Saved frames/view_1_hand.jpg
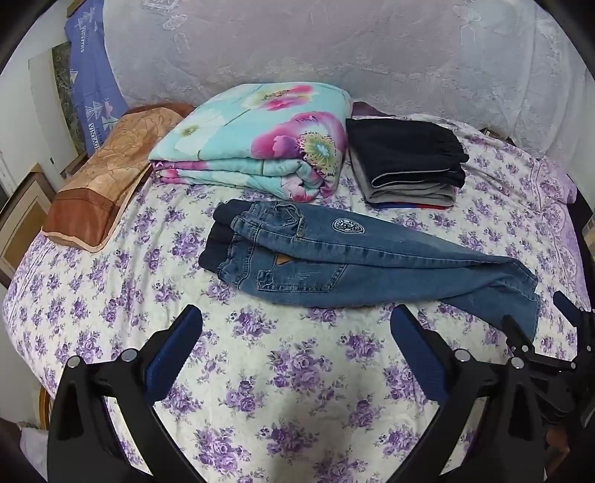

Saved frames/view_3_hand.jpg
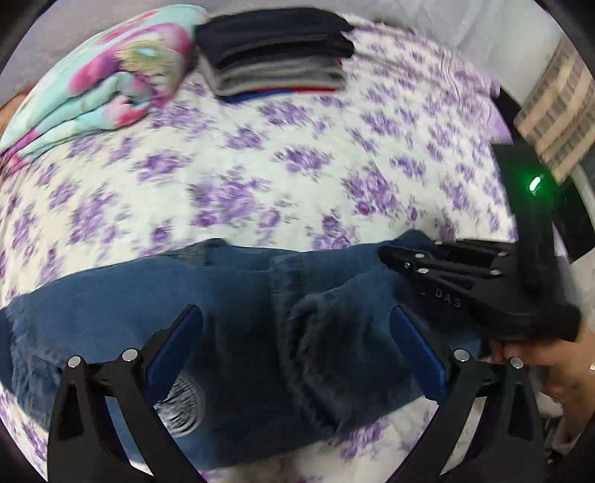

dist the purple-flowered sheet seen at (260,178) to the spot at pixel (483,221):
334 mm
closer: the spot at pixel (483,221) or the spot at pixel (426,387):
the spot at pixel (426,387)
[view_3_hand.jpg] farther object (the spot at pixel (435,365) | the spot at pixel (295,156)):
the spot at pixel (295,156)
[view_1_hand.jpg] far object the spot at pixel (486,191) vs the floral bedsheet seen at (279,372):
the spot at pixel (486,191)
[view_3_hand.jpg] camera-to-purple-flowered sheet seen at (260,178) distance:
222 mm
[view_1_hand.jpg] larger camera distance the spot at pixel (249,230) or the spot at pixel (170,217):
the spot at pixel (170,217)
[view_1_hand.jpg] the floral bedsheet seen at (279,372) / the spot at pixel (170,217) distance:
348 mm
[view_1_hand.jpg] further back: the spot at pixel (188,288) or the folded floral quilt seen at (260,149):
the folded floral quilt seen at (260,149)
